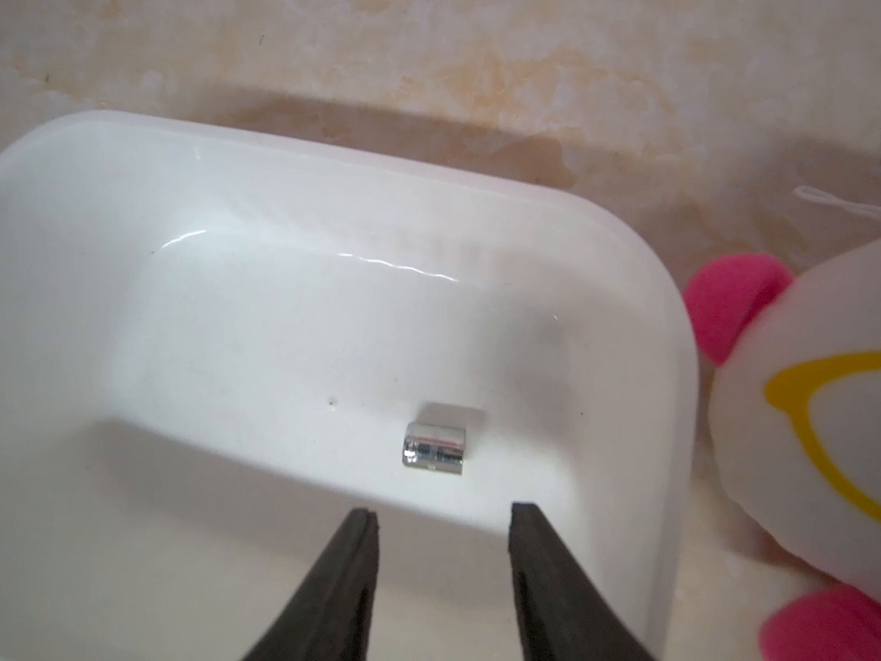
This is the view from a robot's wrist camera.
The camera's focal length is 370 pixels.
How much length does the socket have? Use a full sentence. -> Physically, the socket is about 2.6 cm in length.
I'd like to know the distance between the socket at (435, 448) and the storage box at (79, 228). Use a full sentence. -> A string stretched from the socket to the storage box would measure 17.8 cm.
Work out how far the socket is from the camera's viewpoint. Use a full sentence. -> The socket sits 15.7 cm from the camera.
